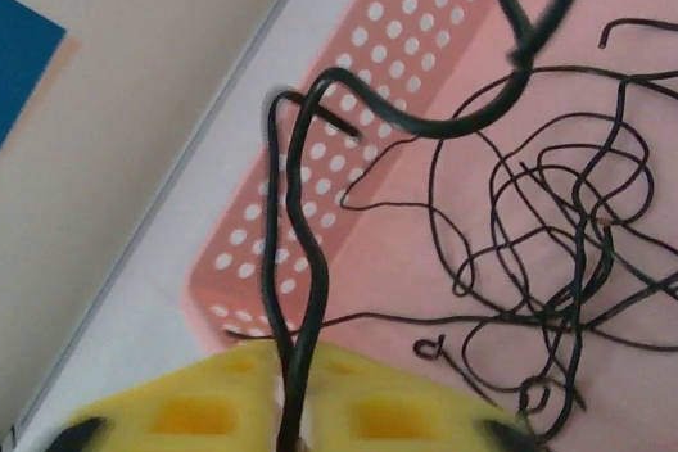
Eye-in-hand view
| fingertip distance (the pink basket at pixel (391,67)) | 20.6 cm |
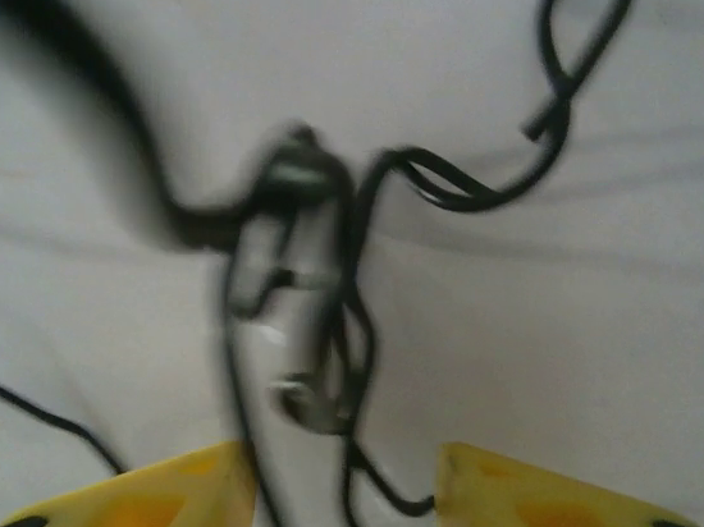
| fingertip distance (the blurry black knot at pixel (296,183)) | 5.4 cm |
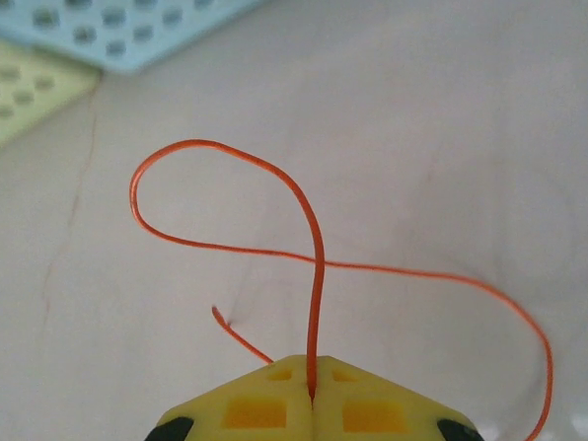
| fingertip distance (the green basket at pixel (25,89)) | 18.0 cm |
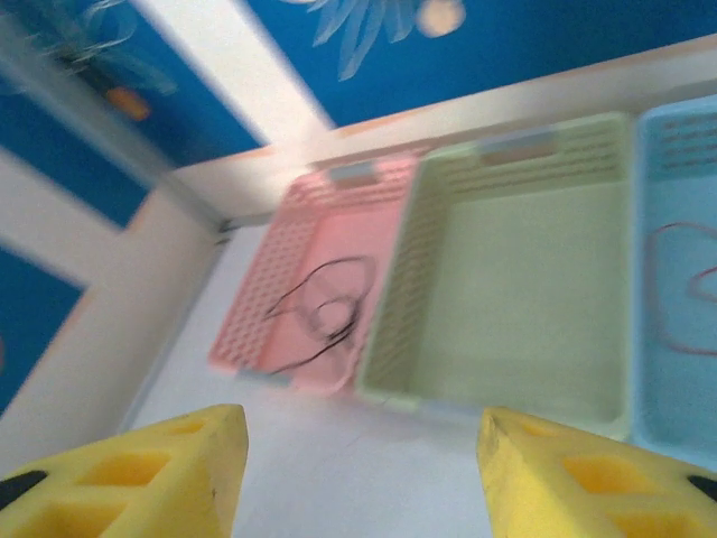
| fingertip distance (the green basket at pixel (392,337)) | 34.0 cm |
